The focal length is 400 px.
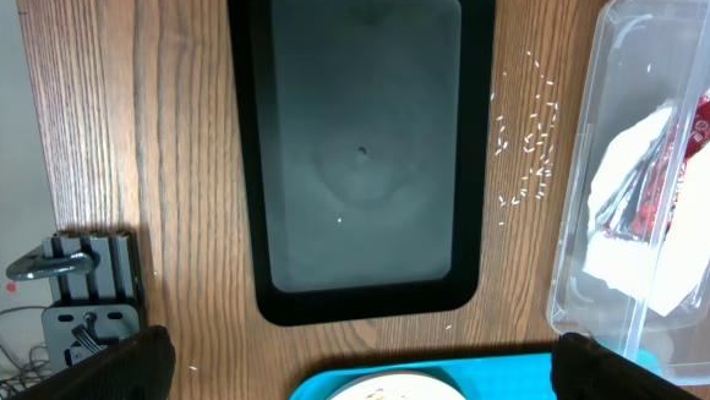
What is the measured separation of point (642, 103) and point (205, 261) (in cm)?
40.9

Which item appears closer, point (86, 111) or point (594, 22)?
point (86, 111)

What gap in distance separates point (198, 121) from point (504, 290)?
1.047 ft

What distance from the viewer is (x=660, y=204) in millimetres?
325

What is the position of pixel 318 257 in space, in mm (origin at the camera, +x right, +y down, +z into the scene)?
(-32, 51, 353)

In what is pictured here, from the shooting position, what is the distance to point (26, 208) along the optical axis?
38.33 inches

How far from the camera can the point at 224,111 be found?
1.031 ft

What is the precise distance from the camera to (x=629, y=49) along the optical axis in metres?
0.340

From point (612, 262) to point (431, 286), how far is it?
6.82 inches

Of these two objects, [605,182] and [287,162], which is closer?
[287,162]

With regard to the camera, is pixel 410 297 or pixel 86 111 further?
pixel 410 297

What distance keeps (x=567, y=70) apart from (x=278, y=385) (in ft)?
1.290

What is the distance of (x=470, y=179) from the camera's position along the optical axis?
1.166 feet

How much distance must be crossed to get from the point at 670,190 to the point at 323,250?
0.294m

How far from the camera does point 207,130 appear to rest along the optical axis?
31.6cm

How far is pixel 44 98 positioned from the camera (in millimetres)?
295

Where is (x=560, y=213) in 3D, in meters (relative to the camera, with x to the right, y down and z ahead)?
(0.198, 0.013, 0.378)

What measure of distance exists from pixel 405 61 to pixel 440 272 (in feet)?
0.628

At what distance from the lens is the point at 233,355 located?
0.365 m

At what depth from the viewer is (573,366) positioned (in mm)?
85

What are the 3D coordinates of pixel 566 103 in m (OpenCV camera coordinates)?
(0.190, -0.087, 0.352)
